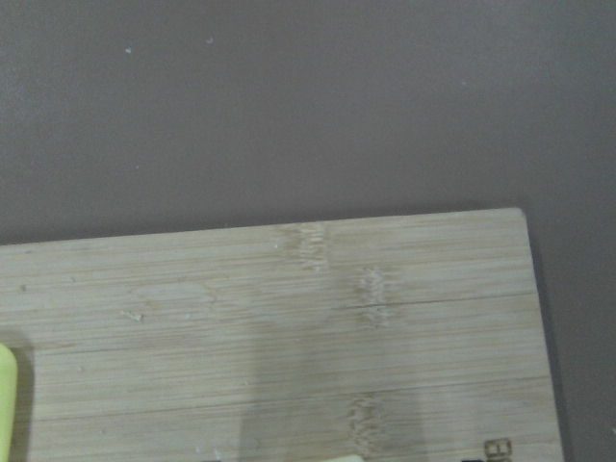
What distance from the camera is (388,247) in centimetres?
16.6

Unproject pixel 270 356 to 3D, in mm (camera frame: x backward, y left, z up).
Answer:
(-156, 13, -43)

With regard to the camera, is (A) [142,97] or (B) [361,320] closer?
(B) [361,320]

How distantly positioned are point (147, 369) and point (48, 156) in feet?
0.329

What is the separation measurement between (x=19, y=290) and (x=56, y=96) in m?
0.086

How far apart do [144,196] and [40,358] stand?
0.231ft

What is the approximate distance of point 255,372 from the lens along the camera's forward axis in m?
0.155

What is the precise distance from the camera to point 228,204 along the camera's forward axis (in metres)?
0.185

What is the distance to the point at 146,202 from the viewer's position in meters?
0.184

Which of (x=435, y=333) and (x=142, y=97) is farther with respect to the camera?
(x=142, y=97)

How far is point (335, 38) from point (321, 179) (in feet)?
0.213

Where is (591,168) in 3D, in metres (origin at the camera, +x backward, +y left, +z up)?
(-0.192, -0.122, 0.028)

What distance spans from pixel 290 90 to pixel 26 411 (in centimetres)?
15.6

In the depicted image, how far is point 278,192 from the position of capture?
0.611ft

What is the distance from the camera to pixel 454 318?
0.533 ft

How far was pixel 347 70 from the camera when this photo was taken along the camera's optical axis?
0.196 meters

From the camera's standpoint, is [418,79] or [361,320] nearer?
[361,320]

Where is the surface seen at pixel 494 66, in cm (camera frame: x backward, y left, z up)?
(-19.8, -8.2, 7.4)

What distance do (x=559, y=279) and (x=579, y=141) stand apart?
6.1 centimetres

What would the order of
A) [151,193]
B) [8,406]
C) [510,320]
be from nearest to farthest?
[8,406] < [510,320] < [151,193]

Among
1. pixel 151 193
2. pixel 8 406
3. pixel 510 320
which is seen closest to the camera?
pixel 8 406

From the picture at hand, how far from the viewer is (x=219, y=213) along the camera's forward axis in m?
0.184

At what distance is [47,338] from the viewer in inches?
6.07
